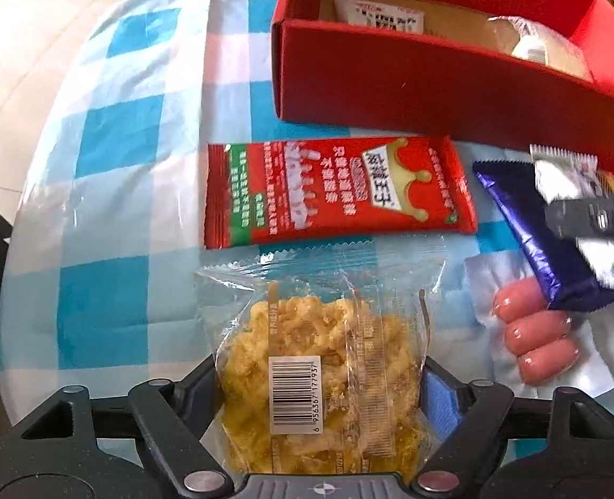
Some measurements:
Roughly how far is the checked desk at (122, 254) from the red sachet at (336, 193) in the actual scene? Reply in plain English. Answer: Roughly 11.0 cm.
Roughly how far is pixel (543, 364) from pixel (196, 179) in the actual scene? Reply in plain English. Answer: Roughly 19.4 cm.
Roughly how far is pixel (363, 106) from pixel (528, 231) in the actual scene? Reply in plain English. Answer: Roughly 10.7 cm.
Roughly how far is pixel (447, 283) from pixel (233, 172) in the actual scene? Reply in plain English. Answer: Roughly 11.8 cm.
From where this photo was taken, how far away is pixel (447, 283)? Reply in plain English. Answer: 18.4 cm.
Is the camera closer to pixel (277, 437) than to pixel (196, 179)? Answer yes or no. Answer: Yes
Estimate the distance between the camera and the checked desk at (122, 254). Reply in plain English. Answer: Approximately 18.4 cm.
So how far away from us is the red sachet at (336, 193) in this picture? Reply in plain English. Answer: About 18.9 cm from the camera.
